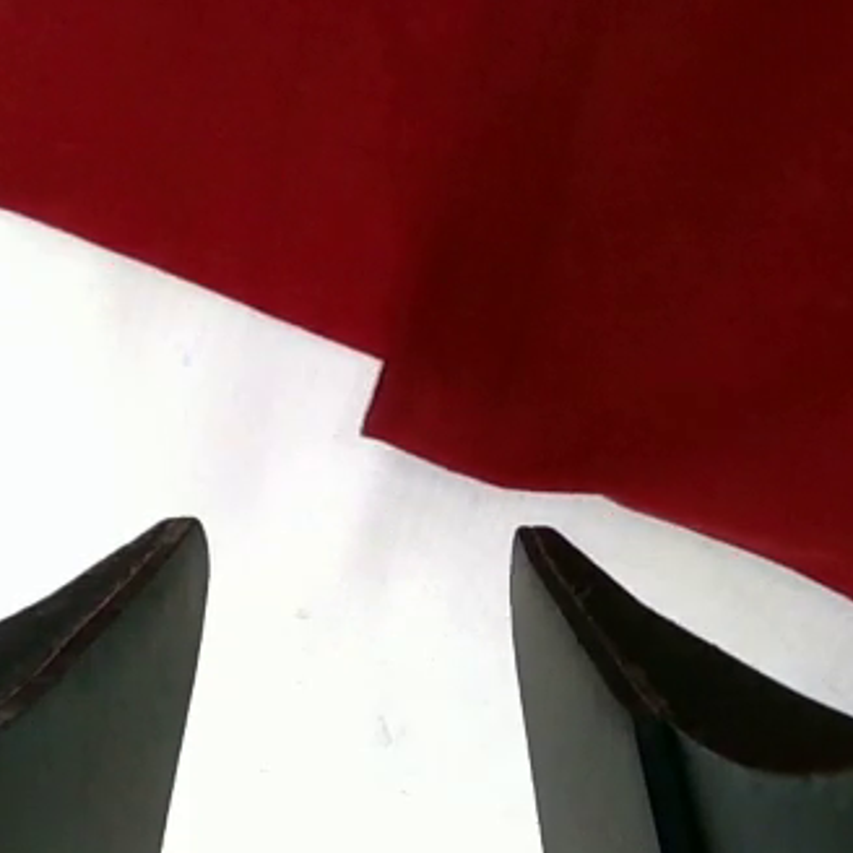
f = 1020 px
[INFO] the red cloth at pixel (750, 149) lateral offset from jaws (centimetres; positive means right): 7.1
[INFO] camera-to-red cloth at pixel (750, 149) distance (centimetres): 18.8
